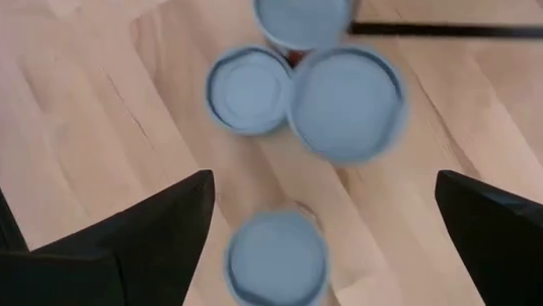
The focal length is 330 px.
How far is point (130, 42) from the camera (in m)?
0.268
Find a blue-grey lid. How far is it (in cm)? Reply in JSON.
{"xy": [347, 108], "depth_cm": 18.3}
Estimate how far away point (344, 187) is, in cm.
25.3
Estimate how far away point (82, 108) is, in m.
0.265
